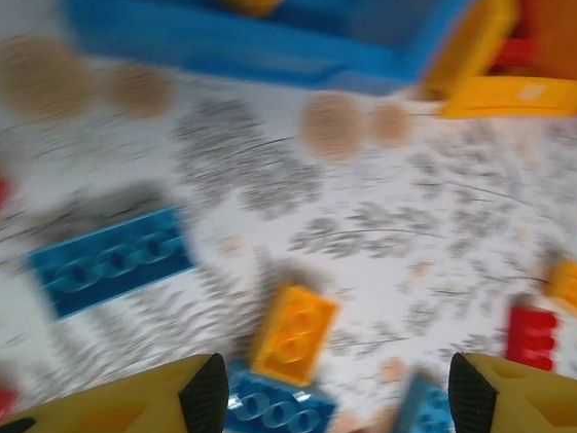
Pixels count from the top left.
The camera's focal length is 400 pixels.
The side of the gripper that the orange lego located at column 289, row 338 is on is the left.
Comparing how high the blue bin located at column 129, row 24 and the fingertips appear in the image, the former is higher.
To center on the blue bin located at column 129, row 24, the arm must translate left.
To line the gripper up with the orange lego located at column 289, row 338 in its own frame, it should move 2.4 cm left and 7.5 cm down.
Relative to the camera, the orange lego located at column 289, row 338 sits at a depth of 21.3 cm.
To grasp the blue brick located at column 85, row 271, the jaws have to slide left.
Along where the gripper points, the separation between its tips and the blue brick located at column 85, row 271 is 7.9 cm.
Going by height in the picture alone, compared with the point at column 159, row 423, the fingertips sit higher.
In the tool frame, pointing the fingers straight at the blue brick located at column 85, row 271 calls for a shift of 11.0 cm left and 2.3 cm down.
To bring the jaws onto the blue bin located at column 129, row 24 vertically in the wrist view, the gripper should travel 7.5 cm up.
